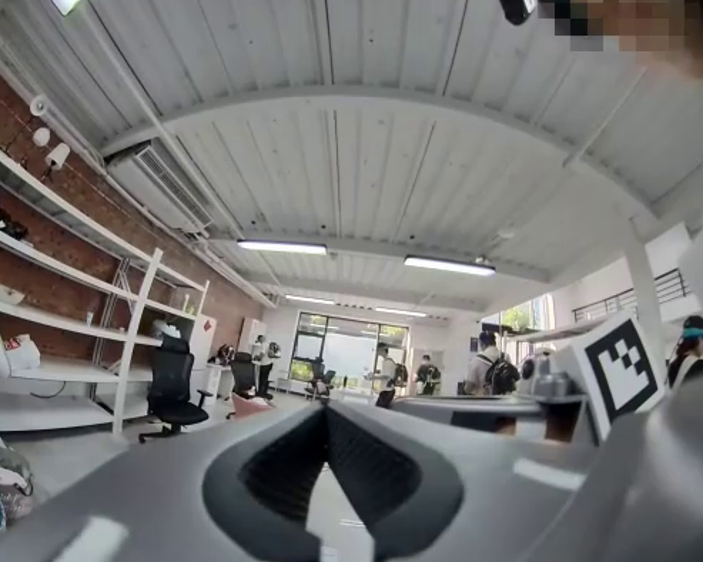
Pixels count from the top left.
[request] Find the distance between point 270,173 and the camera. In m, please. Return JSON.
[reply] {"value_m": 1.97}
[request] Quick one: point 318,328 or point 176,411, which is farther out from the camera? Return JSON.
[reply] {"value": "point 318,328"}
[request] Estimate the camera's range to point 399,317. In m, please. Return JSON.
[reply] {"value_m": 5.07}
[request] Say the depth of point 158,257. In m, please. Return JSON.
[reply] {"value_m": 1.75}
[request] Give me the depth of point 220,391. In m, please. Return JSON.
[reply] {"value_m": 3.41}
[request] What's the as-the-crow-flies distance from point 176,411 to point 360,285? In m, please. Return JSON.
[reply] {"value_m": 3.85}
